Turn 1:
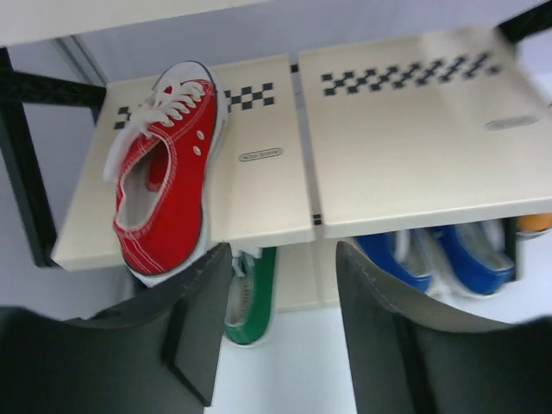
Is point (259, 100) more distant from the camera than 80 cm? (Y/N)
N
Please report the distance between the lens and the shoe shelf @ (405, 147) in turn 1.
The distance from the camera to the shoe shelf @ (405, 147) in turn 1 is 30.8 cm.
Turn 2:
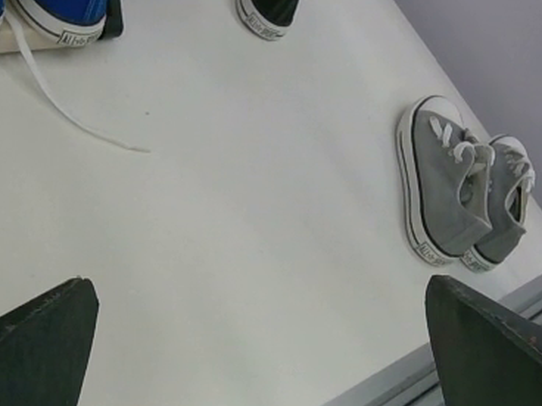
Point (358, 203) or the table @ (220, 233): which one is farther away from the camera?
Seen from the camera, of point (358, 203) and the table @ (220, 233) the further one is point (358, 203).
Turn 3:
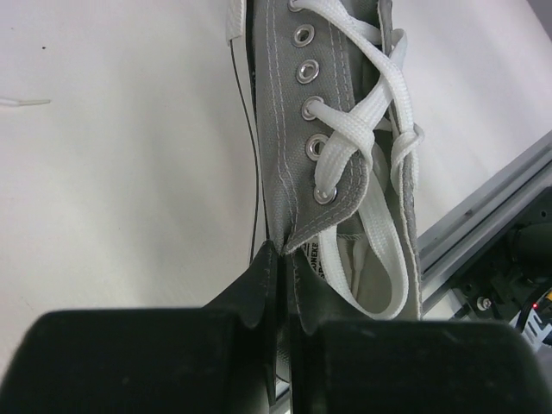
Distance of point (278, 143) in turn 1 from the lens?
The depth of point (278, 143) in turn 1 is 32.9 cm.
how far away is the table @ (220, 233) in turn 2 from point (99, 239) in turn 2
Measured point to point, point (99, 239) in turn 2 and the table @ (220, 233) in turn 2 are 10.6 cm apart.
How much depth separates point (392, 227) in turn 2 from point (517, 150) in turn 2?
Measured from the camera, point (517, 150) in turn 2 sits behind point (392, 227) in turn 2 by 10.8 cm.
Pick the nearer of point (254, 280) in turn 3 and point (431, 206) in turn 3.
Comparing how far point (254, 280) in turn 3 and point (431, 206) in turn 3 are from the camera, the nearer is point (254, 280) in turn 3.
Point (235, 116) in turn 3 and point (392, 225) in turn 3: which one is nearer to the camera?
Comparing point (235, 116) in turn 3 with point (392, 225) in turn 3, the nearer to the camera is point (392, 225) in turn 3.
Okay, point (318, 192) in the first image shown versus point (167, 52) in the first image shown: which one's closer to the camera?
Of point (318, 192) in the first image shown and point (167, 52) in the first image shown, nearest the camera position is point (318, 192) in the first image shown.
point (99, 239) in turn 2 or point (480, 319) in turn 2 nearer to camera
The nearer to the camera, of point (99, 239) in turn 2 and point (480, 319) in turn 2, is point (480, 319) in turn 2.
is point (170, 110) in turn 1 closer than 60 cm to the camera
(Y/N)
Y
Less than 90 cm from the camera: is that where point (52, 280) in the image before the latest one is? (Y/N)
Y
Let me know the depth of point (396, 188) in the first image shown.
Measured from the camera, point (396, 188) in the first image shown is 28.5 cm away.
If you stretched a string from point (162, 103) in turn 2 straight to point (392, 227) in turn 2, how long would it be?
As the crow flies, point (162, 103) in turn 2 to point (392, 227) in turn 2 is 27.4 cm.
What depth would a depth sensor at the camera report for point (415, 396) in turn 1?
The distance from the camera to point (415, 396) in turn 1 is 6.3 cm.
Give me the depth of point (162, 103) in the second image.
The distance between the lens and point (162, 103) in the second image is 53.5 cm.
